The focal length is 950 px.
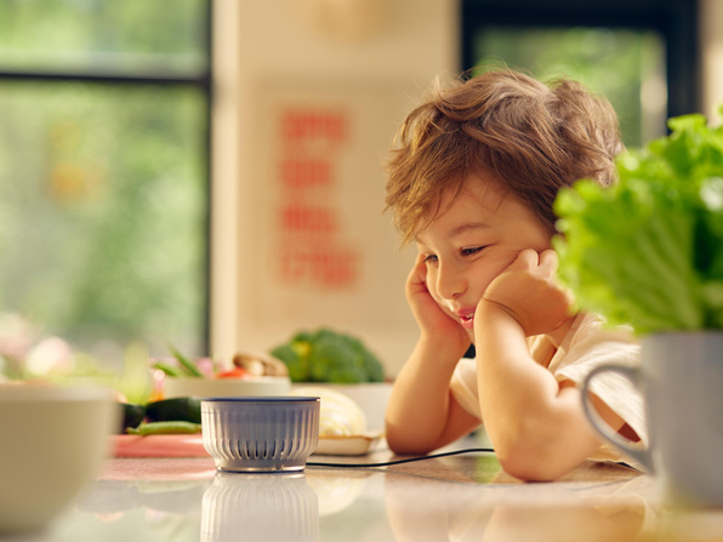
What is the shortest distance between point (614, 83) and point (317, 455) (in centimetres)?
339

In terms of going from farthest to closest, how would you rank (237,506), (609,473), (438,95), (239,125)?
(239,125) > (438,95) > (609,473) > (237,506)

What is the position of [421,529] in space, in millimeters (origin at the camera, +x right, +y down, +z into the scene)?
(36, 157, 576)

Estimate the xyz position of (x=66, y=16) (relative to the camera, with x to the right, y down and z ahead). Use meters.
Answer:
(-1.21, -1.04, 3.87)

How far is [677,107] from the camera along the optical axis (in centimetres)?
407

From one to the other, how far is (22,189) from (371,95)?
147 centimetres

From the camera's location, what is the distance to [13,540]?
1.64 ft

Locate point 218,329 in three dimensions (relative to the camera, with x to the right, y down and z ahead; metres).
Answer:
(-0.58, 0.24, 3.85)

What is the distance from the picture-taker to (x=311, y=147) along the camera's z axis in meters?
3.68

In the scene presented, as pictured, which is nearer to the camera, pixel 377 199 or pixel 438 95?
pixel 438 95

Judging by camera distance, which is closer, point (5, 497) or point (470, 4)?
point (5, 497)

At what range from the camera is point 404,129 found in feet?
4.83

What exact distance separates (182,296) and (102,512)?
338cm

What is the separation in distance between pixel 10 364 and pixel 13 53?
5.81ft

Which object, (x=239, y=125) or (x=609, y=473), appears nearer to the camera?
(x=609, y=473)

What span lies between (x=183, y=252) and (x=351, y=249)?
0.75 m

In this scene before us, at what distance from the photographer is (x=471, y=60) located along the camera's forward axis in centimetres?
400

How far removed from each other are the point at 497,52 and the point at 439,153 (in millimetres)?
2878

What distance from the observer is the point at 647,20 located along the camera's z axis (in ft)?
13.4

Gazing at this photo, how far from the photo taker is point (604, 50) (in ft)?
13.4

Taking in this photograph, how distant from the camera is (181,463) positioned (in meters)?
0.97

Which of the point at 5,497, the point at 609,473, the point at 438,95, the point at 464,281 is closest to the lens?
the point at 5,497

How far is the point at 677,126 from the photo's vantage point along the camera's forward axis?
66 cm
